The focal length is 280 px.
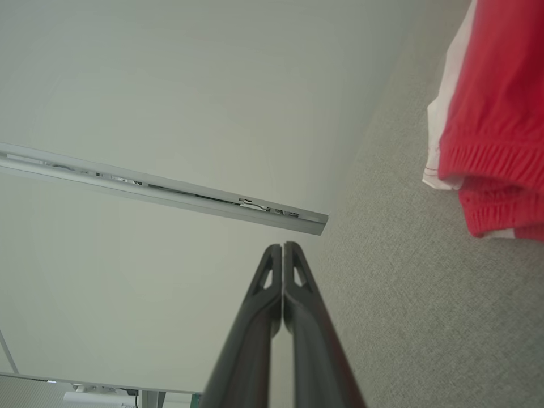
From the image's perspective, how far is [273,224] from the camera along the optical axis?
2.621ft

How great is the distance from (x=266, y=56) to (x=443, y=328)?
589mm

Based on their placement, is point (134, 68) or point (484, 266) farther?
point (134, 68)

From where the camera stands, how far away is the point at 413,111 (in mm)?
267

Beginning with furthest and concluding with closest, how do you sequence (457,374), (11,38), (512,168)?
(11,38) > (457,374) > (512,168)

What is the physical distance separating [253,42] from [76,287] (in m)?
0.817

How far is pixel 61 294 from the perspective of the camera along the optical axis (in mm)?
794

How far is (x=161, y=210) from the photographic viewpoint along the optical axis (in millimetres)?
749

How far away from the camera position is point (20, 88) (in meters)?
0.575

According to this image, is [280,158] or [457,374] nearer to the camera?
[457,374]

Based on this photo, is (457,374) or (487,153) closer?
(487,153)

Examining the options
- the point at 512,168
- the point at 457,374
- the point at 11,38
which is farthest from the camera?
the point at 11,38

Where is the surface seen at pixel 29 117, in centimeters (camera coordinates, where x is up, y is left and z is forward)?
(18.3, 51.5, 60.4)

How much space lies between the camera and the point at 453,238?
18.3cm

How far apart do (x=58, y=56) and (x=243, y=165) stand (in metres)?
0.418

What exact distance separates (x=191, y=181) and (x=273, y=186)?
0.210m

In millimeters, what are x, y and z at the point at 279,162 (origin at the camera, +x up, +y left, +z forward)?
(104, -18, 713)

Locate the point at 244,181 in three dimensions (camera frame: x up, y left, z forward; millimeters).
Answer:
(58, 71, 733)

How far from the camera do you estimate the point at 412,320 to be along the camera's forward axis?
19.7 centimetres

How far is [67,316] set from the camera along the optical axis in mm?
831

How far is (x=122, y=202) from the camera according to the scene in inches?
28.59

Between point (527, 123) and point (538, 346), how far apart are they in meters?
0.106

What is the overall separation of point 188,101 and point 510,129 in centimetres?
62.3
